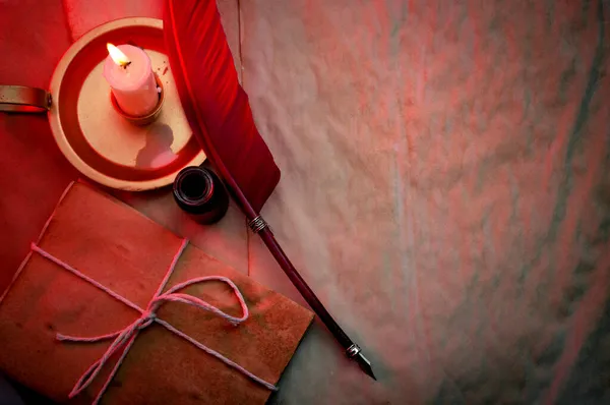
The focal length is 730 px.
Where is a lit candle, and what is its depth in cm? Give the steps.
Location: (131, 79)
Endpoints: (118, 46), (144, 114)
Apparent size = sqrt((144 - 118)^2 + (114 - 46)^2) = 73 px
Real size: about 4.0 cm
Distance from the camera = focal length * real size / apparent size = 730 * 4.0 / 73 = 40.0 cm
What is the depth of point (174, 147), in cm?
43.0
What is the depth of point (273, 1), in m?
0.466
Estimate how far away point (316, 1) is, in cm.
46.7
